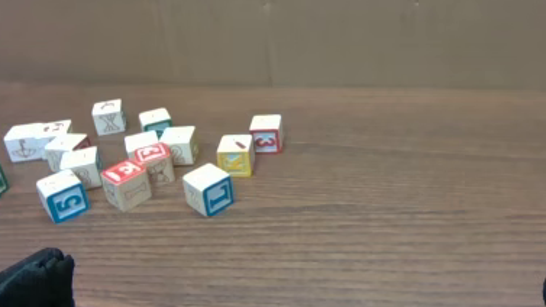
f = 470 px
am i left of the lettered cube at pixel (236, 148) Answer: nope
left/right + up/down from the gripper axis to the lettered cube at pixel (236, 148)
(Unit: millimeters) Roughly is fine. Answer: Go 82 mm left and 151 mm down.
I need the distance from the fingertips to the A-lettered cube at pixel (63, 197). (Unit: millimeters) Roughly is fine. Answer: Close to 382 mm.
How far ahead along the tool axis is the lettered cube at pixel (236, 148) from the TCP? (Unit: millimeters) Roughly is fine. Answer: Approximately 314 mm.
